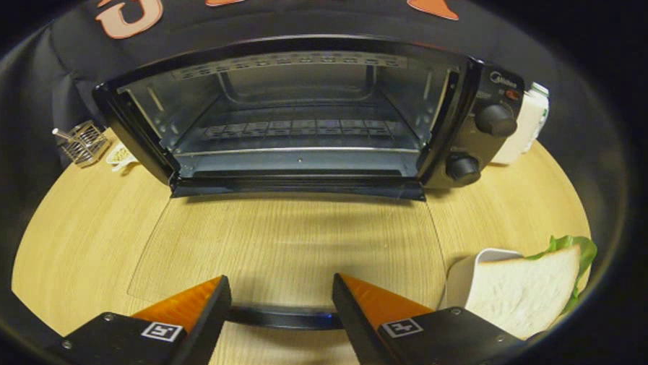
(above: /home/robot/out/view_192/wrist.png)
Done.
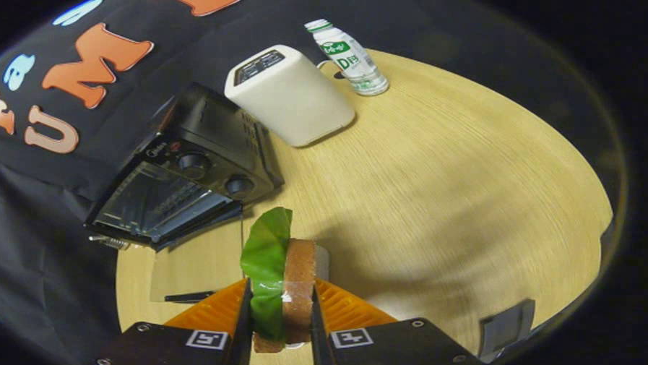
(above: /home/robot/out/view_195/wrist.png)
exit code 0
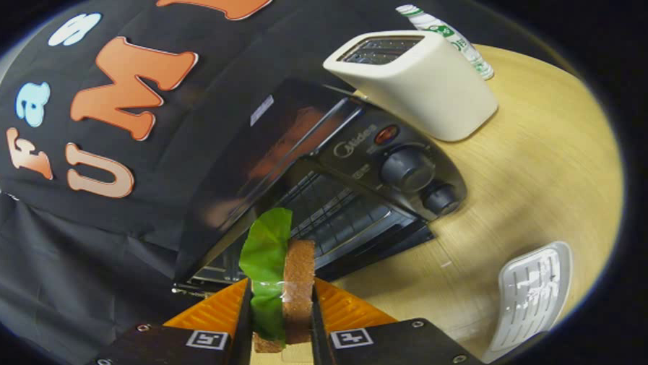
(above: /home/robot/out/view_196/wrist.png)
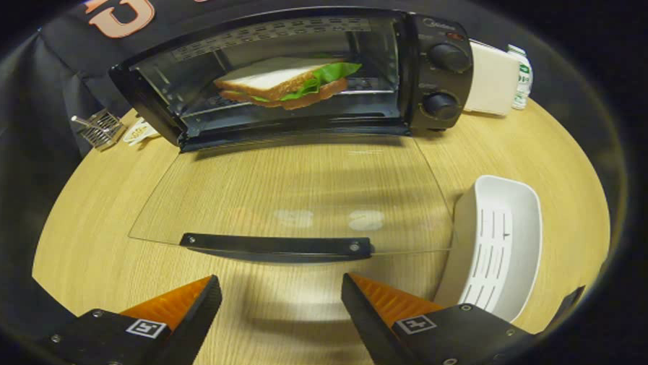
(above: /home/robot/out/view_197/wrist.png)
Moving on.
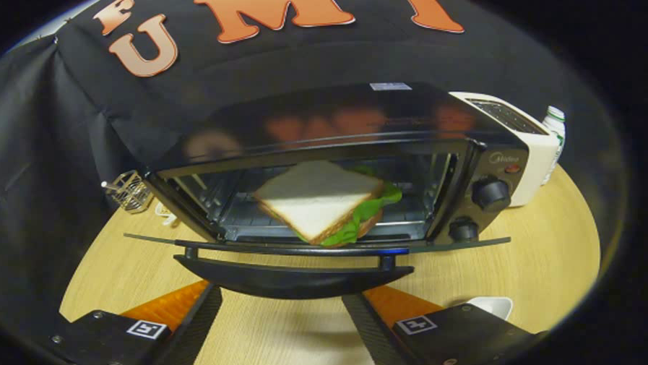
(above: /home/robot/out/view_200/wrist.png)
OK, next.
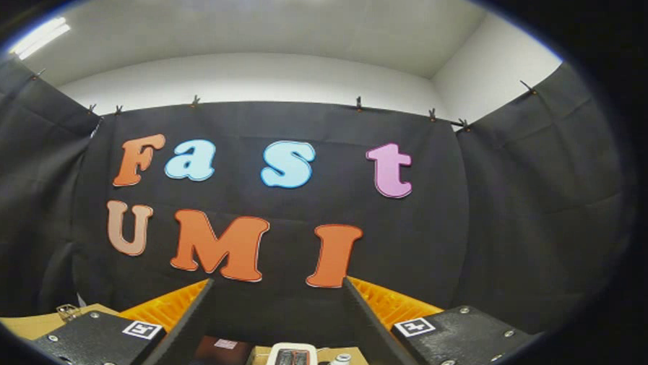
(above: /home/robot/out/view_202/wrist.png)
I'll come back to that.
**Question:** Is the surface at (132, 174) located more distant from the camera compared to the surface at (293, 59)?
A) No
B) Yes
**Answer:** A

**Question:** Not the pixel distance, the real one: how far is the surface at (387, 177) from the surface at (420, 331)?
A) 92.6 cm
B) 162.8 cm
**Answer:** A

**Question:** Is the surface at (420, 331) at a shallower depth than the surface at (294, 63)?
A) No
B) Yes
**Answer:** B

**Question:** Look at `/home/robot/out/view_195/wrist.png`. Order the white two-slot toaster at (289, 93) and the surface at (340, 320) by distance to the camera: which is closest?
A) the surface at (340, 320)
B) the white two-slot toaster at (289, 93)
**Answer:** A

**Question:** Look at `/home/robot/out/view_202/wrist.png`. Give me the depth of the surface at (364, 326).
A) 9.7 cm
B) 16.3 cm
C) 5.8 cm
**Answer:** A

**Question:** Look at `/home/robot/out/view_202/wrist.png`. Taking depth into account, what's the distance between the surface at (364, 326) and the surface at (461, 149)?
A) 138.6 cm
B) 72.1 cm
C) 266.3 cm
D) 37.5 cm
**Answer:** A

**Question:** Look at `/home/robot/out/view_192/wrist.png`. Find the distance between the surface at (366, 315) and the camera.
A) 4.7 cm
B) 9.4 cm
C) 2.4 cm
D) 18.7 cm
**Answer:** B

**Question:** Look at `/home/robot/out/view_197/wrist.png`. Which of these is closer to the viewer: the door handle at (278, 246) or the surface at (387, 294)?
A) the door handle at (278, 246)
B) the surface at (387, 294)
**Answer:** B

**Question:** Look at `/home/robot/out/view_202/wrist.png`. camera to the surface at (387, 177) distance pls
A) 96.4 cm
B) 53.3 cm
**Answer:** A

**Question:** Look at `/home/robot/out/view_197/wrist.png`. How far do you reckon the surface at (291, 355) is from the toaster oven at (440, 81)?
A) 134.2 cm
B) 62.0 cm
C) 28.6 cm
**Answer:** C

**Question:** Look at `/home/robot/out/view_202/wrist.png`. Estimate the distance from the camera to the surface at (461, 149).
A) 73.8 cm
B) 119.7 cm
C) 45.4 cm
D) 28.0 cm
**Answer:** B

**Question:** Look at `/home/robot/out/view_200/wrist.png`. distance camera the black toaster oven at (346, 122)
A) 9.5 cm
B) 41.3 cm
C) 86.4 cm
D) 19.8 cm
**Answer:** D

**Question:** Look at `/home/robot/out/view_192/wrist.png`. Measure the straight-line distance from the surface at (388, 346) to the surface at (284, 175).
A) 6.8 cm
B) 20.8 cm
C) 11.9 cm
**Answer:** B

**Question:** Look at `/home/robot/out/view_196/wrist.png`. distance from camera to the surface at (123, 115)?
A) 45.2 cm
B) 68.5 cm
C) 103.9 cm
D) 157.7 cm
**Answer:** A

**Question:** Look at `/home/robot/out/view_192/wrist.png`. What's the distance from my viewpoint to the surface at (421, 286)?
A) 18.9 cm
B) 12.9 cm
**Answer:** A

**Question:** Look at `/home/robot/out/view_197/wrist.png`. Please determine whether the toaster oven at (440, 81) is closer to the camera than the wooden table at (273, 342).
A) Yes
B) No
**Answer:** B

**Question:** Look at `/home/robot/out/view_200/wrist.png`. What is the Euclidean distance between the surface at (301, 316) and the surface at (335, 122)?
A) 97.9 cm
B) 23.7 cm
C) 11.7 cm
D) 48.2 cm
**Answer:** B

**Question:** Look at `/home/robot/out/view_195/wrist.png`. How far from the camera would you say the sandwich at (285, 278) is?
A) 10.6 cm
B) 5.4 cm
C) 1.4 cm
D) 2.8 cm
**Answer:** A

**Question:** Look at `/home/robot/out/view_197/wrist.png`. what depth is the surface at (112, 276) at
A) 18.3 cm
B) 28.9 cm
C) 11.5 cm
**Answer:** A

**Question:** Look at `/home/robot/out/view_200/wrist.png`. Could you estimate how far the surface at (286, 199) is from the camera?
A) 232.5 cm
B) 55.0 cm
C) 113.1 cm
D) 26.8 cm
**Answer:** D

